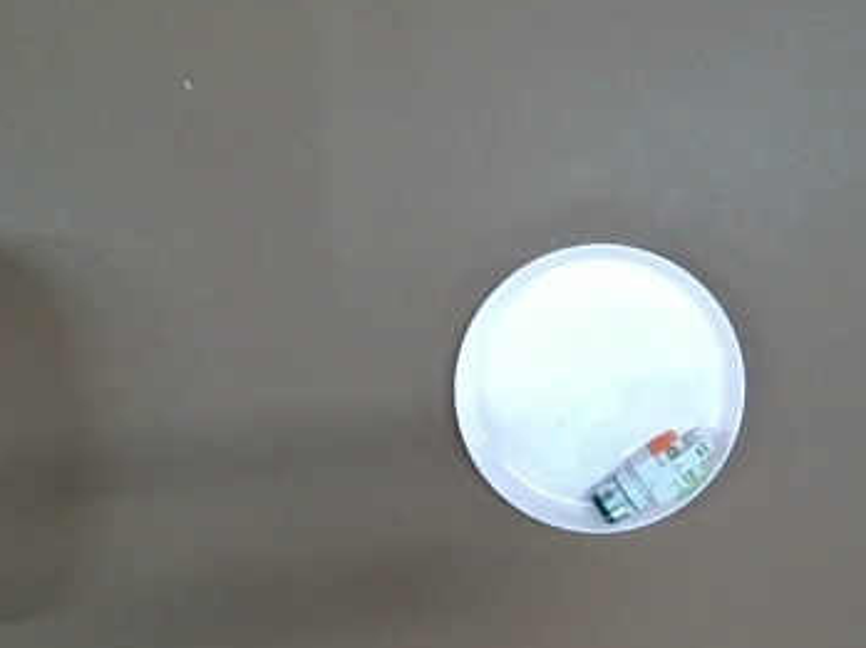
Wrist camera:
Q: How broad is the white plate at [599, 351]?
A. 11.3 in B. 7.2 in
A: B
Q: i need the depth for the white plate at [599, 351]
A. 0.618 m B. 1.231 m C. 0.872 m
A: A
